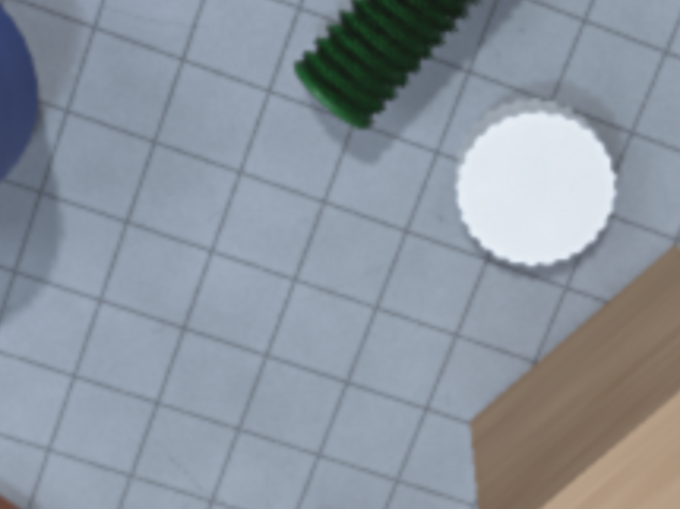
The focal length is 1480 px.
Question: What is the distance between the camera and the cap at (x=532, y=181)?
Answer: 29.8 cm

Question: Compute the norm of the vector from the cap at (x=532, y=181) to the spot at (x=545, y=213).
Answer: 0.7 cm

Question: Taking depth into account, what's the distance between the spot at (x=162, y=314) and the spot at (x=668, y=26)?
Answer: 12.3 cm

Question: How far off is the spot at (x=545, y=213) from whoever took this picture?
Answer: 29.9 cm

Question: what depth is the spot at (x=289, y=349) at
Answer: 32.5 cm

